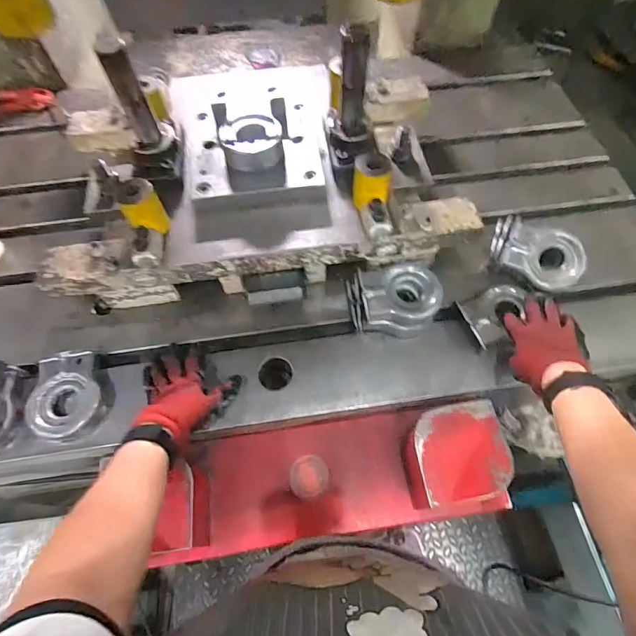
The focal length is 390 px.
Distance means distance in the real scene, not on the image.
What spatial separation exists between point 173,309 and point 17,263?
366mm

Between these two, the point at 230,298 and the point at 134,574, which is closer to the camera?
the point at 134,574

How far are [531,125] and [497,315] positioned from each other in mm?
472

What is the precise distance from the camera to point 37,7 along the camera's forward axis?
0.348m

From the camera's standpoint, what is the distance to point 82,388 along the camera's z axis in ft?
1.867

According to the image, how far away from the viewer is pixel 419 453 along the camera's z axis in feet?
1.679

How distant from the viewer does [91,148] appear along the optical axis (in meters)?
0.751

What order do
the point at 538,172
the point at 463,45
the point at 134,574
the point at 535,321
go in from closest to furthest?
1. the point at 134,574
2. the point at 535,321
3. the point at 538,172
4. the point at 463,45

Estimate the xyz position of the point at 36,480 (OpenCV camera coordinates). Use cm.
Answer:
(-59.9, 34.5, 84.6)

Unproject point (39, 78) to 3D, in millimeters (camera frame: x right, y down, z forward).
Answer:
(-642, -551, 925)

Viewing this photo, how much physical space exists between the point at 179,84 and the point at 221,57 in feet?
2.933

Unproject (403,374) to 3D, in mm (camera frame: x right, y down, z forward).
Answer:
(131, 87, 605)

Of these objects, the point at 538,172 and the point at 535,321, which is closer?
the point at 535,321

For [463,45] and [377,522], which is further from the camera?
[463,45]

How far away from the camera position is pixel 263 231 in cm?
59.5

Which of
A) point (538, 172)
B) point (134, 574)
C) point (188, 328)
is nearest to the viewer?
point (134, 574)

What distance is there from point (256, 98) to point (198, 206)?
0.219 m

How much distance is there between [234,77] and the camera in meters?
0.669

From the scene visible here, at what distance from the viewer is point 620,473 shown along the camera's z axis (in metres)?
0.342

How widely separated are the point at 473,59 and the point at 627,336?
72.3cm

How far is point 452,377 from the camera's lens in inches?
23.41

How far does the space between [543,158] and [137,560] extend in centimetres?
93.7

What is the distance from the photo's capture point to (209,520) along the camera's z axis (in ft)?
1.776
